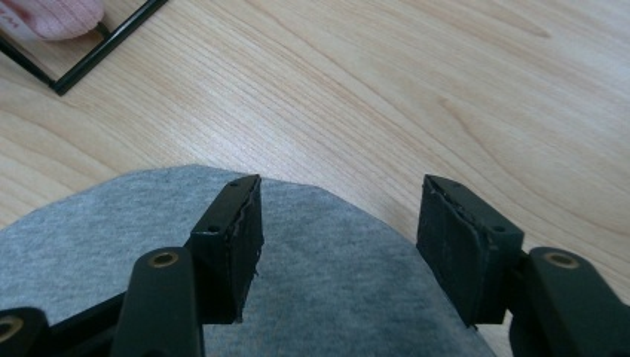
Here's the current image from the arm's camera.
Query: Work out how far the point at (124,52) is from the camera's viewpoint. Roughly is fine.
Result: Around 15 cm.
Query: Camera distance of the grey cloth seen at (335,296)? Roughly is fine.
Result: 11 cm or so.
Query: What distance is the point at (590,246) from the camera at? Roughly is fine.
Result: Depth: 12 cm.
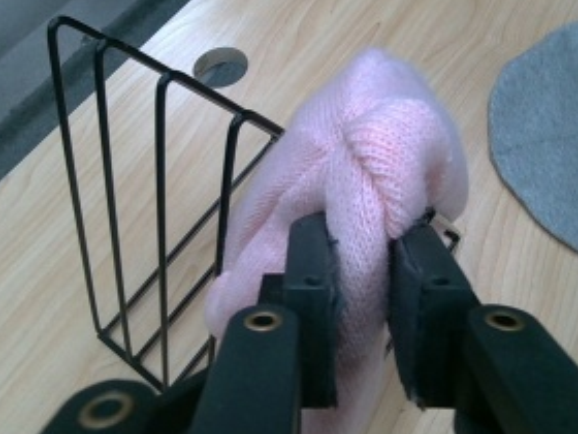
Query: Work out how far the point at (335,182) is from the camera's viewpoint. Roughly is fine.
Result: Around 10 cm.
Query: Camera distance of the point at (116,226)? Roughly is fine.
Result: 21 cm or so.
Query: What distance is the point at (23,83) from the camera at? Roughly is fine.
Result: Depth: 129 cm.
